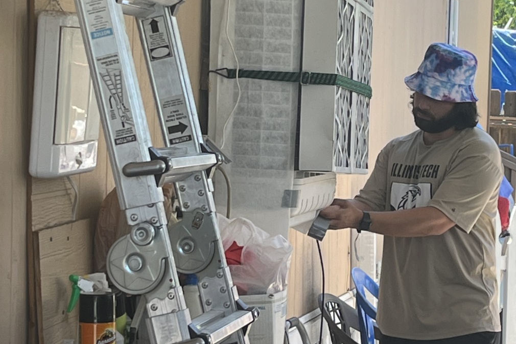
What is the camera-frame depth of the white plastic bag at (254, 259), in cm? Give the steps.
Edge pixels: (243, 218), (243, 294)
Physical size parallel to the image plane ≈ 24.2 cm
Size in the image = 294 - 218 = 76 px
Focal length ≈ 980 px
Distance = focal length · physical size / size in the image = 980 · 24.2 / 76 = 312.1 cm
